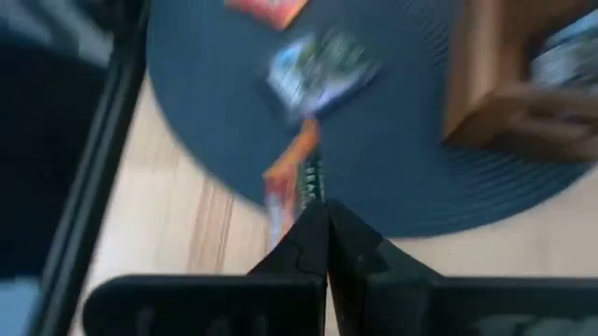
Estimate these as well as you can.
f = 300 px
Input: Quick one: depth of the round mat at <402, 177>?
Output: Approximately 7.5 inches.
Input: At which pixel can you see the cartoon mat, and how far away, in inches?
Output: I don't see the cartoon mat anywhere in the frame.
